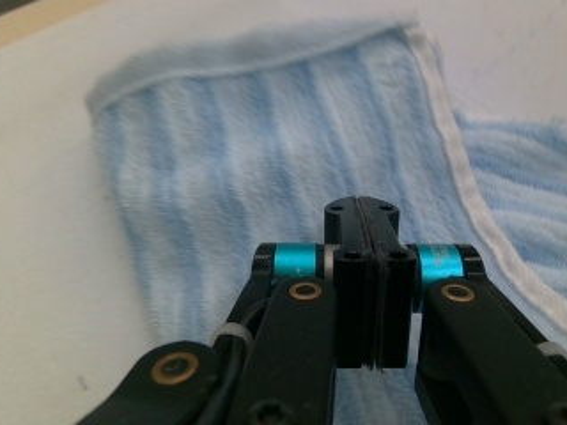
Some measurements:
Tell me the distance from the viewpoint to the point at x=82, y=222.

15.8 centimeters

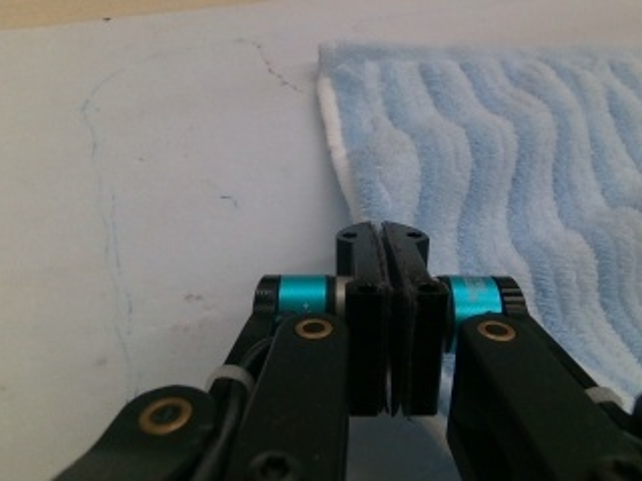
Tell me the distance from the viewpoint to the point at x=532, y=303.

10.4 centimeters

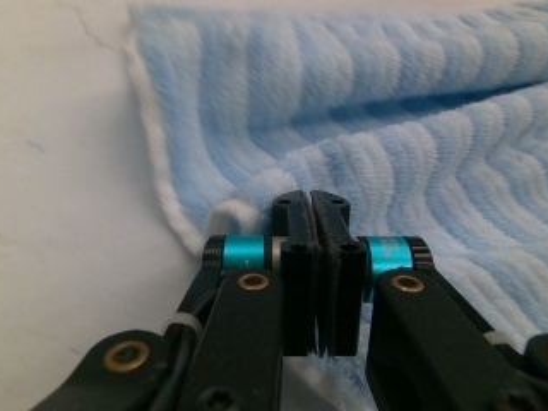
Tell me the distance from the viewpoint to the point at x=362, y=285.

7.7 centimeters

